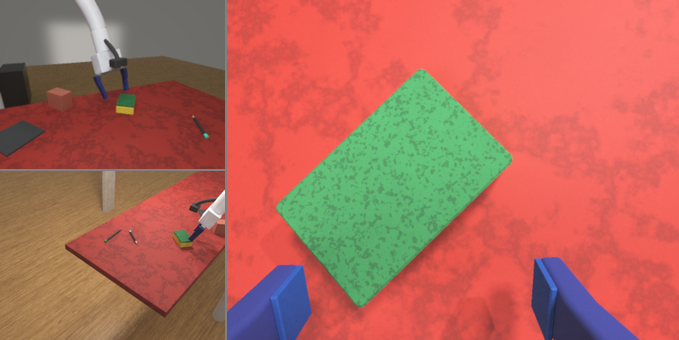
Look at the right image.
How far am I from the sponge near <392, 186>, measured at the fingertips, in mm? 41
